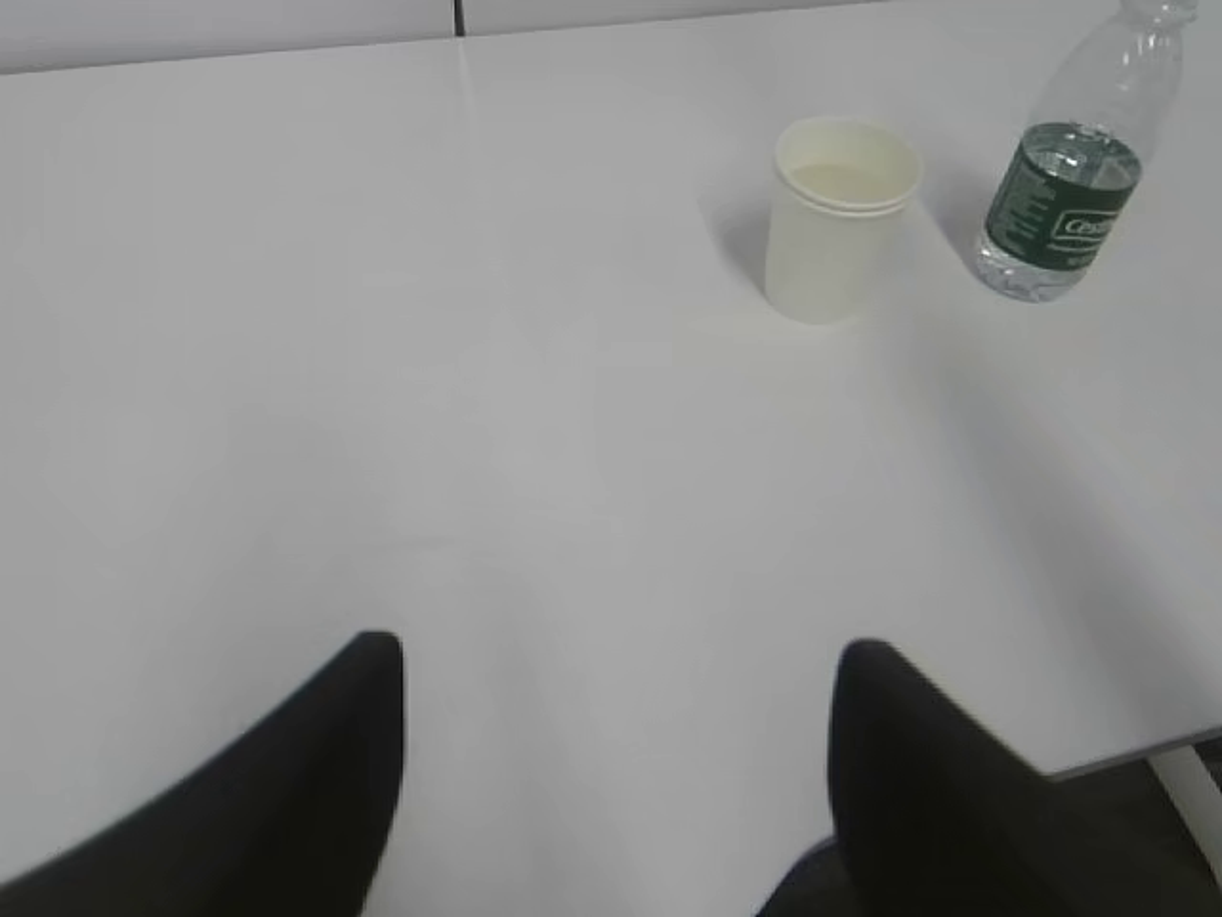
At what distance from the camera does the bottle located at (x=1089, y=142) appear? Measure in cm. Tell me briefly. The depth of the bottle located at (x=1089, y=142) is 45.0 cm.
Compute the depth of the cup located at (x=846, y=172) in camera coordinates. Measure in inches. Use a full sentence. The cup located at (x=846, y=172) has a depth from the camera of 18.7 in.
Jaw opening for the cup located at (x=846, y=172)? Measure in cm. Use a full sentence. The width across the cup located at (x=846, y=172) works out to 5.8 cm.
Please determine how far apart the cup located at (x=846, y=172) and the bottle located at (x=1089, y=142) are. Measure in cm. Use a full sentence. The segment joining the cup located at (x=846, y=172) and the bottle located at (x=1089, y=142) has a length of 11.1 cm.
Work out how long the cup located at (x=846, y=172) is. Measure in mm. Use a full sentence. The longest side of the cup located at (x=846, y=172) is approximately 99 mm.
